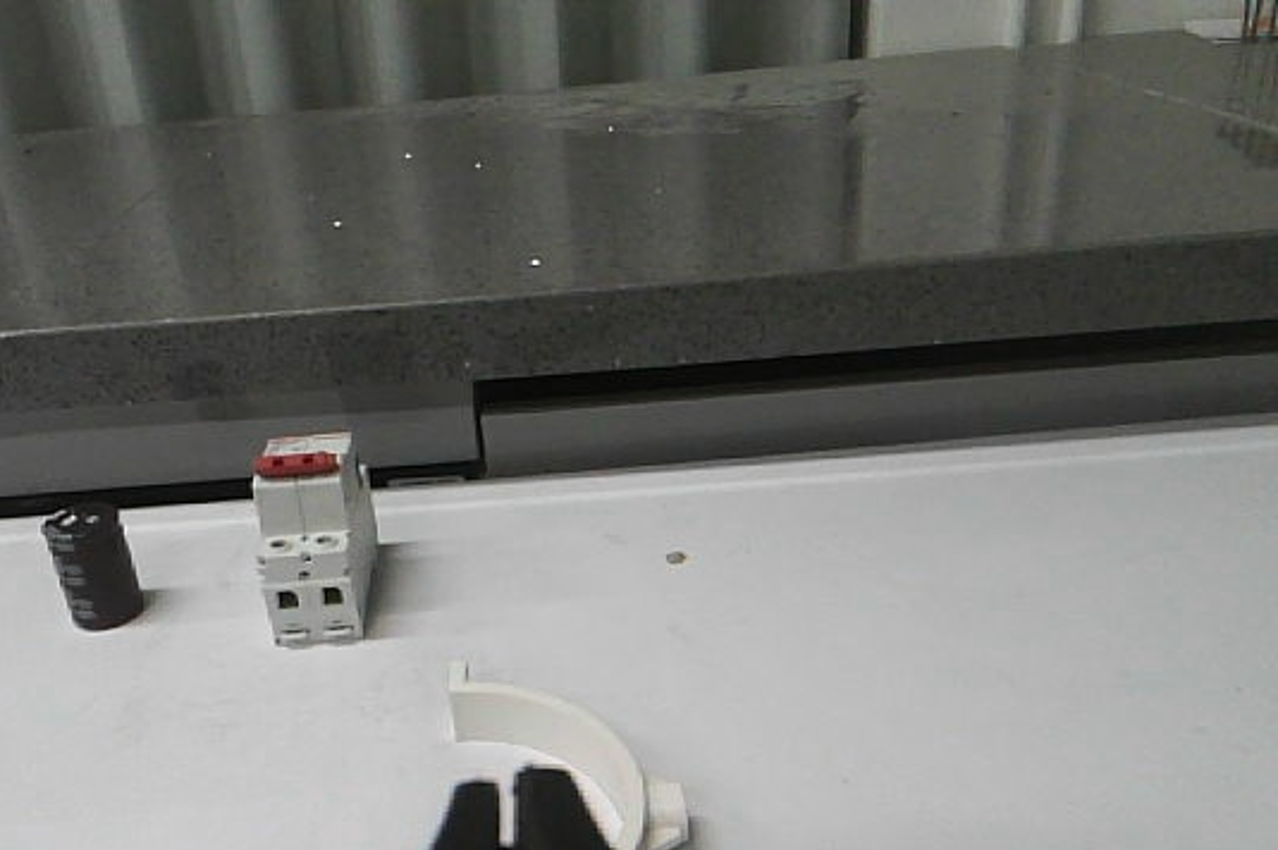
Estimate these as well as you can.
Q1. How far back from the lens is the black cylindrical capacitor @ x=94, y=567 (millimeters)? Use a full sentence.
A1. The black cylindrical capacitor @ x=94, y=567 has a depth from the camera of 482 mm.

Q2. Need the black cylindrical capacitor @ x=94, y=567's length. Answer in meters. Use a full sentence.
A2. Tip to tip, the black cylindrical capacitor @ x=94, y=567 measures about 0.053 m.

